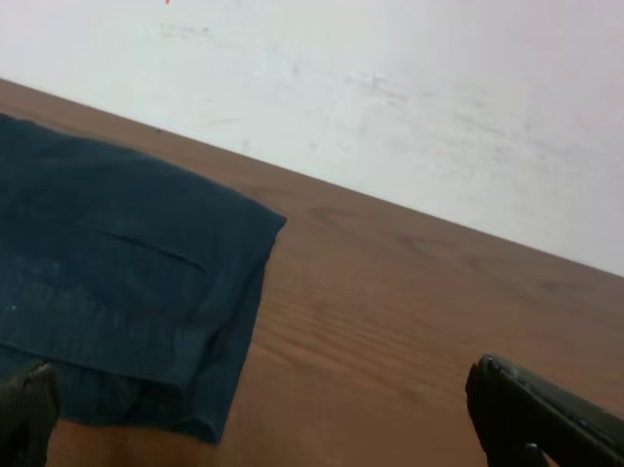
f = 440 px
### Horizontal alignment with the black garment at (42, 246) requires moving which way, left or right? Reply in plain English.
To line up with the black garment at (42, 246), the gripper must shift left.

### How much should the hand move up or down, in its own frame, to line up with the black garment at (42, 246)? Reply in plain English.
For the arm to point straight at the black garment at (42, 246), its up/down shift in the gripper frame is 6.3 centimeters down.

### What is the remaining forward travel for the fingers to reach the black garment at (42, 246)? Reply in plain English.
Projected onto the approach axis, the distance from the fingertips to the black garment at (42, 246) comes to 17.6 centimeters.

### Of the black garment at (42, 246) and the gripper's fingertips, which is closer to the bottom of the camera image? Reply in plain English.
The gripper's fingertips are nearer the bottom of the camera image than the black garment at (42, 246).

